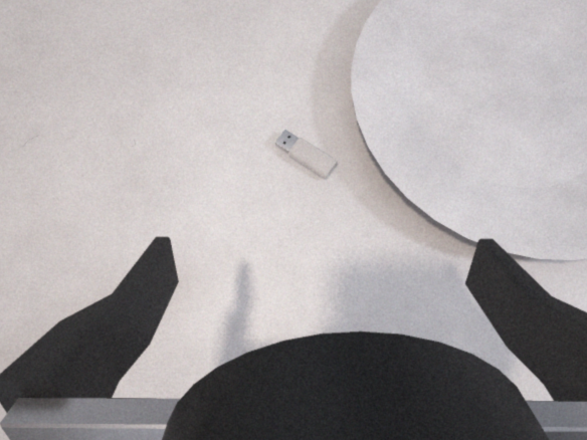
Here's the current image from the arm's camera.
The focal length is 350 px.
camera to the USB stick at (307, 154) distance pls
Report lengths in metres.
0.226 metres
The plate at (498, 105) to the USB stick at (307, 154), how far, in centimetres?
13.8 centimetres
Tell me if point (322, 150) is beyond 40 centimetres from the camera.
No
